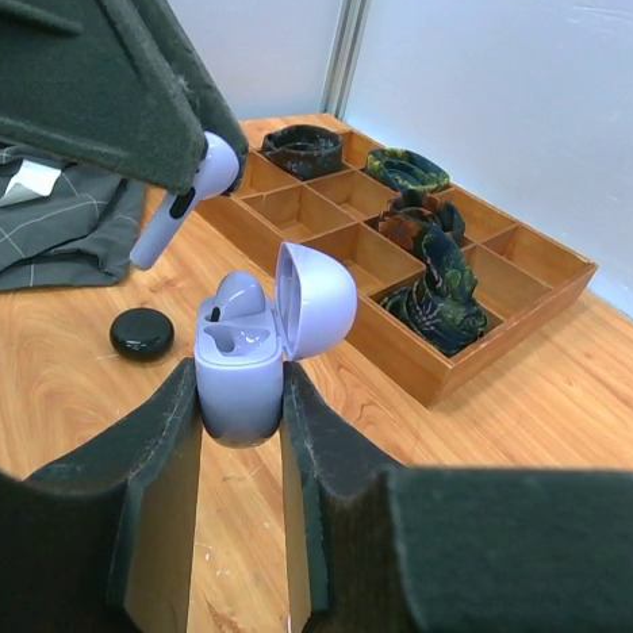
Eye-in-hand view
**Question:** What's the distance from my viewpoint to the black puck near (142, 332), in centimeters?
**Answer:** 40.2cm.

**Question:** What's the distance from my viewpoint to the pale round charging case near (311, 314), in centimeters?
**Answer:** 11.6cm.

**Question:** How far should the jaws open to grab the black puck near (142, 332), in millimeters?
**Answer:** 48mm.

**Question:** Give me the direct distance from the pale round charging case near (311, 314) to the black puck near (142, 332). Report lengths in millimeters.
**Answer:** 304mm.

